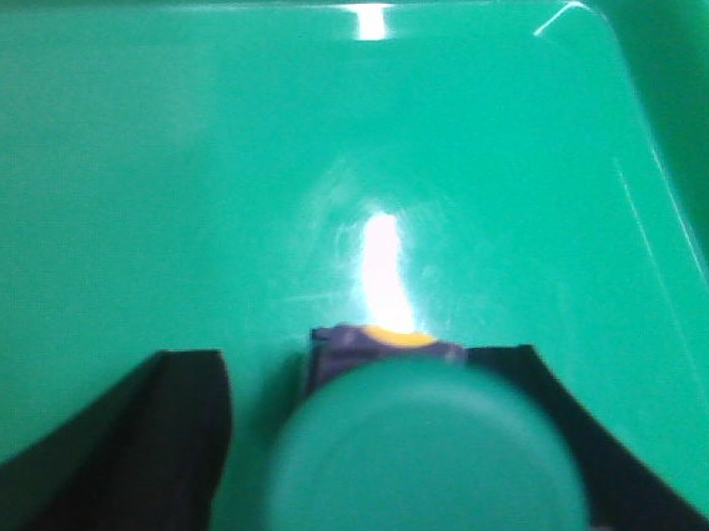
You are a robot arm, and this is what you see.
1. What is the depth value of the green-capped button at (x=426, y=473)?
about 7.1 centimeters
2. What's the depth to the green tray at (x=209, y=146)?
about 16.9 centimeters
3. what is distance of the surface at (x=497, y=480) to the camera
about 7.0 centimeters
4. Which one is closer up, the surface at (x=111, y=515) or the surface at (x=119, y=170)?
the surface at (x=111, y=515)
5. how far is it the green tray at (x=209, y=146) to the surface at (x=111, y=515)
about 11.6 centimeters
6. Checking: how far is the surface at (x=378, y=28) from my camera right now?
about 19.1 centimeters
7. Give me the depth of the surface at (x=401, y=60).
about 19.0 centimeters
